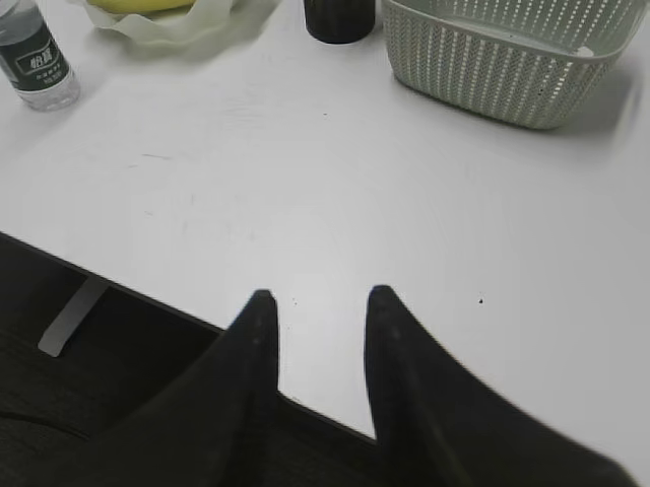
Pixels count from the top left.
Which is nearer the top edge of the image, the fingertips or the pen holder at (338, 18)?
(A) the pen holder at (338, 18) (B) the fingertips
A
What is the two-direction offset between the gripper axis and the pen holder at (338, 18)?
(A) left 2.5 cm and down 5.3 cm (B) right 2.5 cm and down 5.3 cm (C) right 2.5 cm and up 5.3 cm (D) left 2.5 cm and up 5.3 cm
C
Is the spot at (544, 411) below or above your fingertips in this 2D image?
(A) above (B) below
B
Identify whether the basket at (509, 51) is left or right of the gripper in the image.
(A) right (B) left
A
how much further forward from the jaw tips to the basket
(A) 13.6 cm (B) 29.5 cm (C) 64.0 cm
B
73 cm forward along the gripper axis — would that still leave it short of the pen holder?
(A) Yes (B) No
B
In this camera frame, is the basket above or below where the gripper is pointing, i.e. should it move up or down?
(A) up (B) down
A
